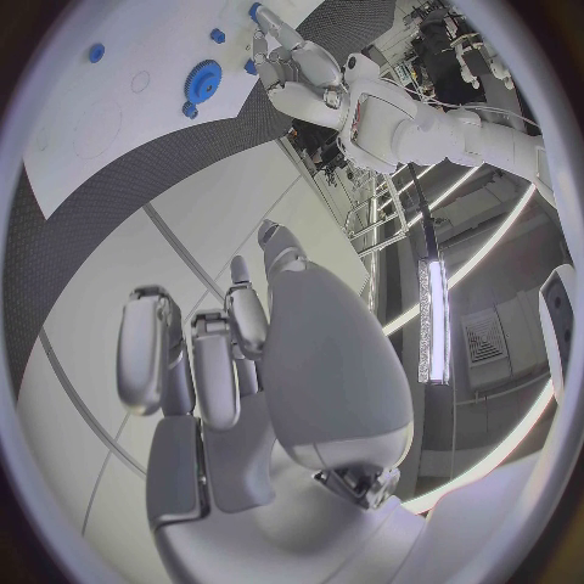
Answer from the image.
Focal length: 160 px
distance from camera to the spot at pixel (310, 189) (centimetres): 120.4
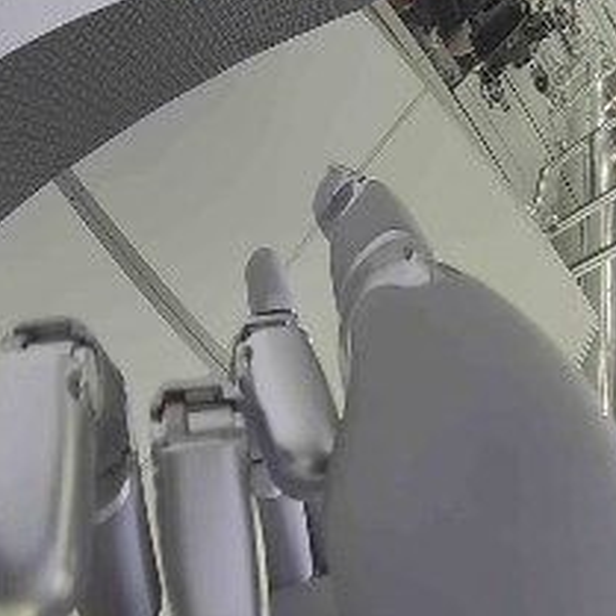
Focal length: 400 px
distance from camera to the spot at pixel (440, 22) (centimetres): 163.0
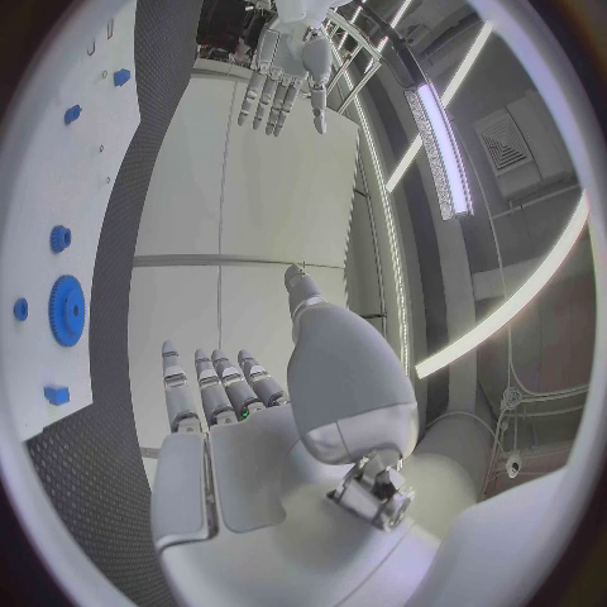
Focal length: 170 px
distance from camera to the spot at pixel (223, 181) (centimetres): 73.7
